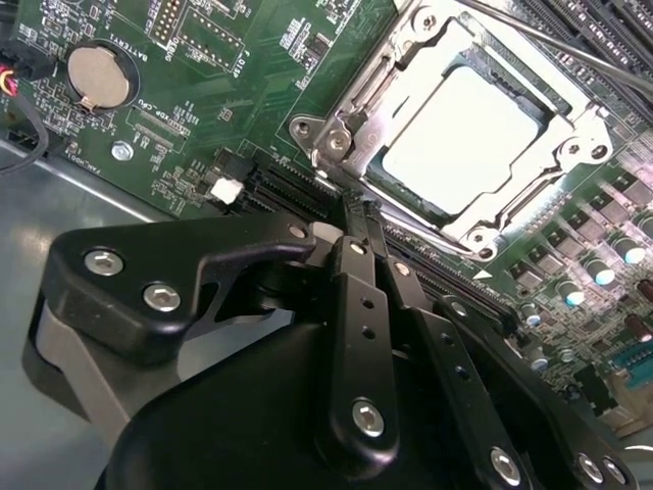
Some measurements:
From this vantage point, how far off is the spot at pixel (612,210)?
about 154 millimeters
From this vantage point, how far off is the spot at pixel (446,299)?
about 120 millimeters
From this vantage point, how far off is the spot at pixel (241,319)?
about 108 millimeters
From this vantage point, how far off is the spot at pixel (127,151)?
about 152 millimeters
